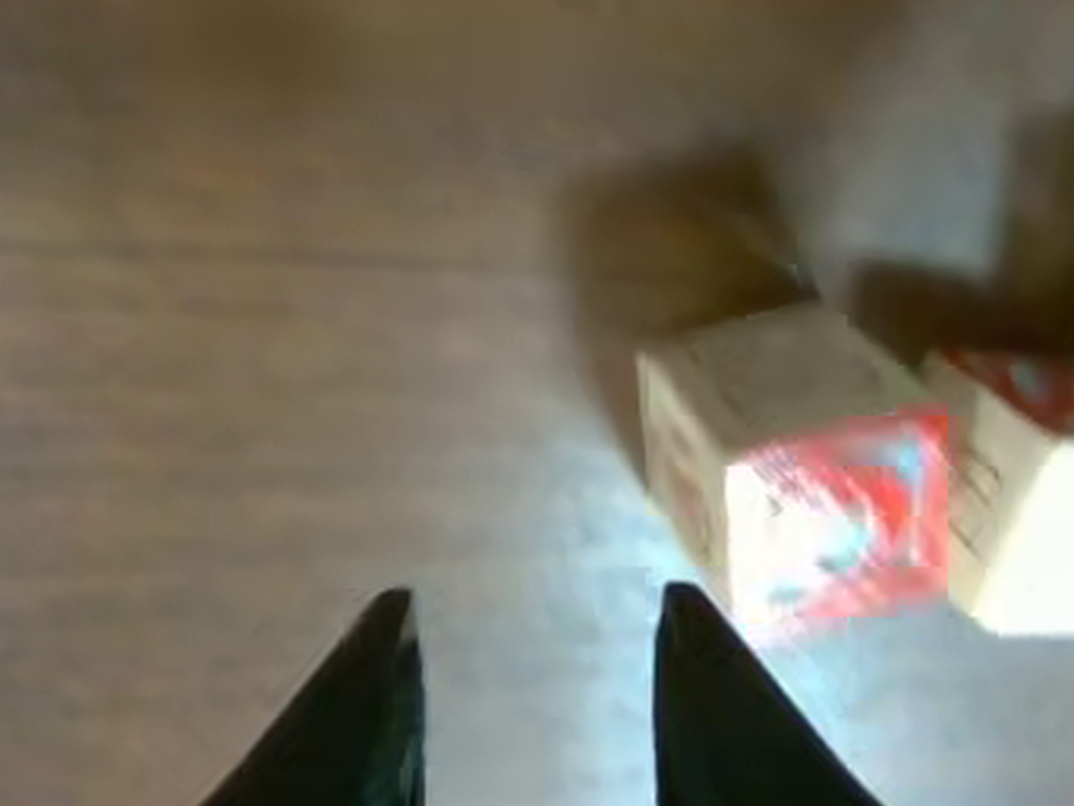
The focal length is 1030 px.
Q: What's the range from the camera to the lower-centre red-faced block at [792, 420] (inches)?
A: 5.0 inches
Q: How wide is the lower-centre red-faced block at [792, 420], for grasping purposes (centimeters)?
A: 4.1 centimeters
